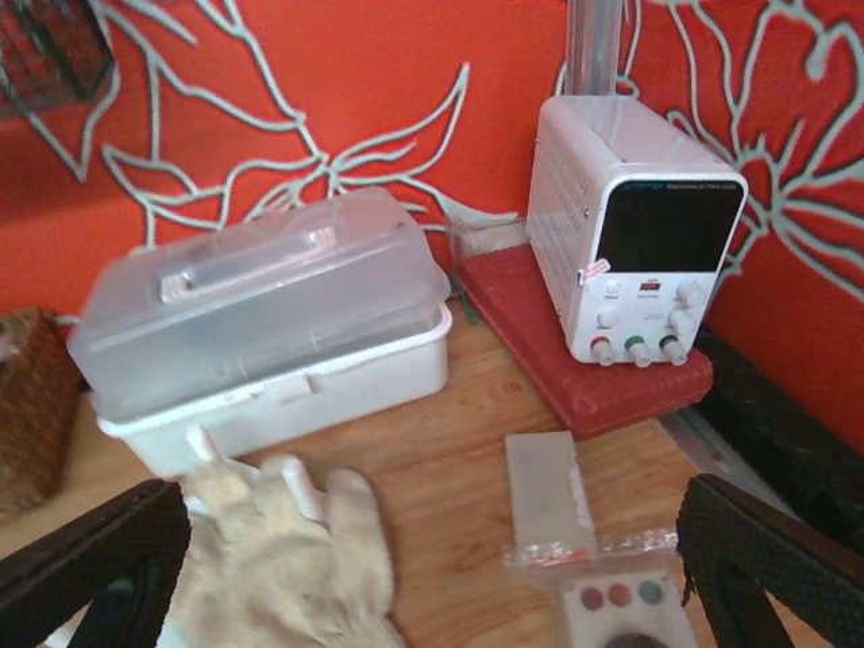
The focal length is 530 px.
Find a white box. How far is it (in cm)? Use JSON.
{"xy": [258, 326], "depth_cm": 36.1}
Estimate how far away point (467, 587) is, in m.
0.318
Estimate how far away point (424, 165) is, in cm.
52.0
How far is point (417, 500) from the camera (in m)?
0.371
